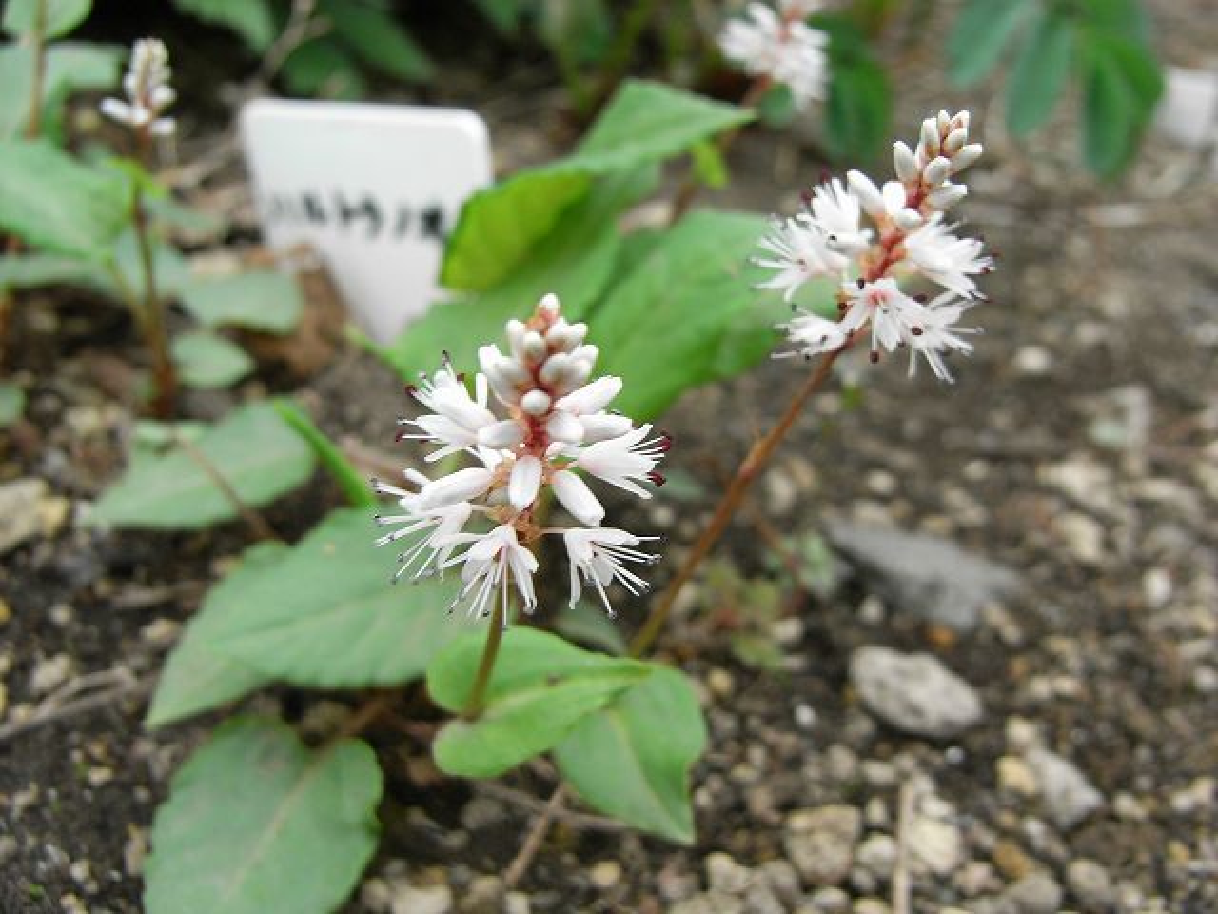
the green stem seen at (486, 667) depth from viewpoint ... 23cm
the white flower cluster seen at (522, 467) depth from viewpoint ... 20cm
the broad green leaf seen at (566, 179) depth from viewpoint ... 28cm
pixel (703, 355) depth from viewpoint ... 26cm
the white plastic label seen at (366, 195) depth from viewpoint ... 32cm
the reddish-brown stem seen at (729, 501) depth from viewpoint ... 24cm
3D distance between the gray stone seen at (923, 574) and the green stem seen at (486, 667) ... 10cm
